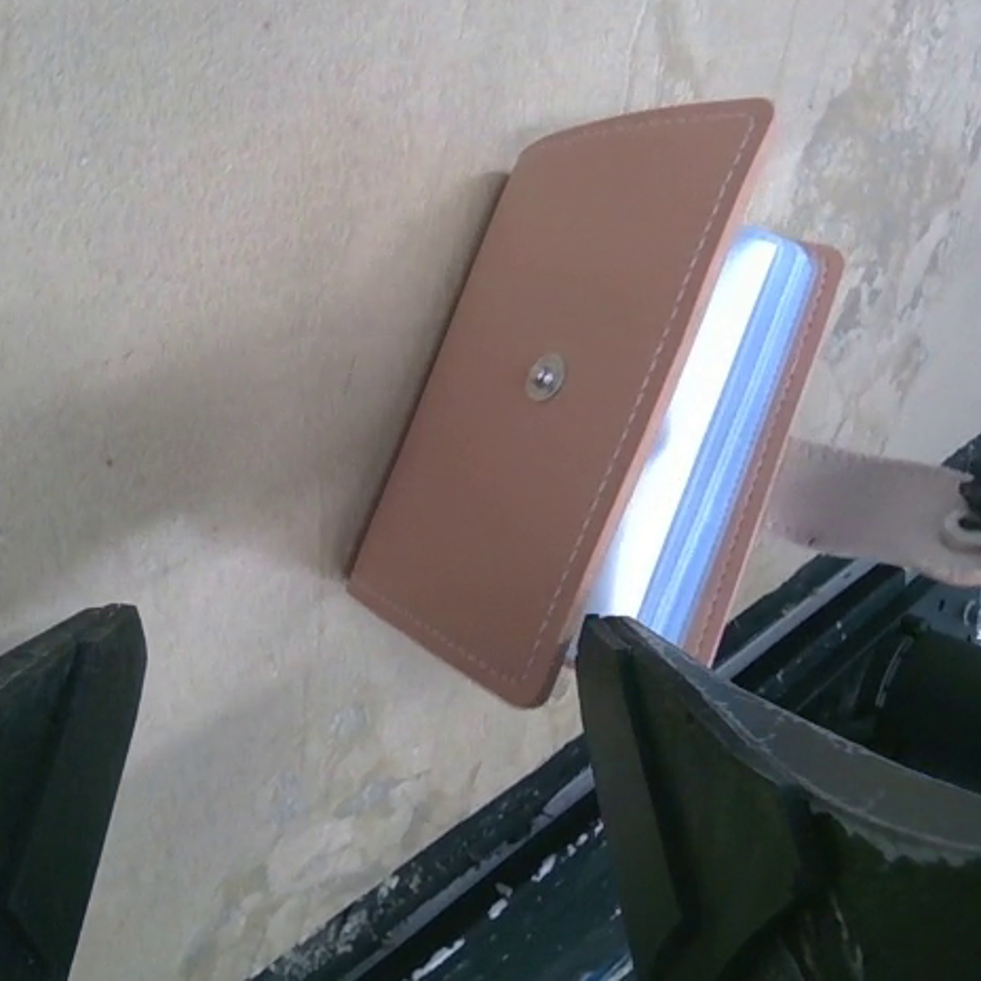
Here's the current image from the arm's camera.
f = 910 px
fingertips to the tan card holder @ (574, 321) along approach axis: 2 inches.
